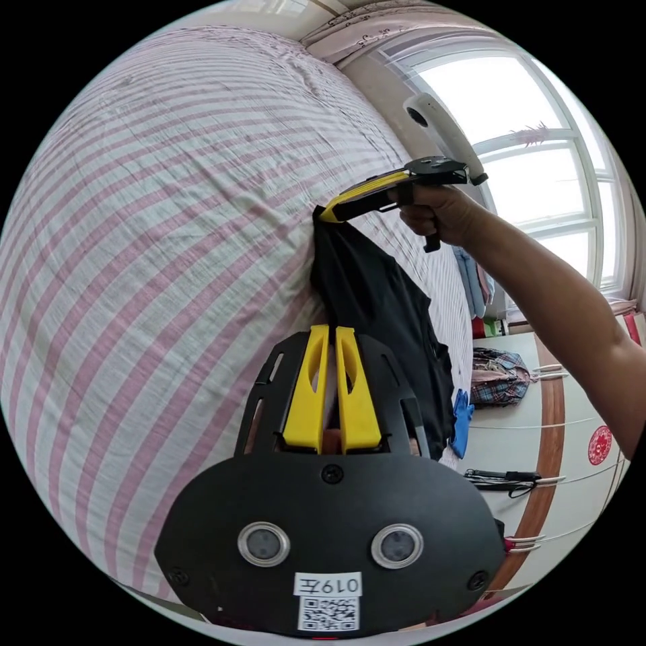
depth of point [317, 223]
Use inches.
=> It's about 11.1 in away.
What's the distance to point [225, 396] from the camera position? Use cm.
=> Close to 16.6 cm.
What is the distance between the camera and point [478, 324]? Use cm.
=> 210.3 cm from the camera.
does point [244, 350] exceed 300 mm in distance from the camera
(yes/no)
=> no
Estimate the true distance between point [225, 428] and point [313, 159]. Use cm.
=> 46.8 cm
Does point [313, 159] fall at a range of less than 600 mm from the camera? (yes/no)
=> yes
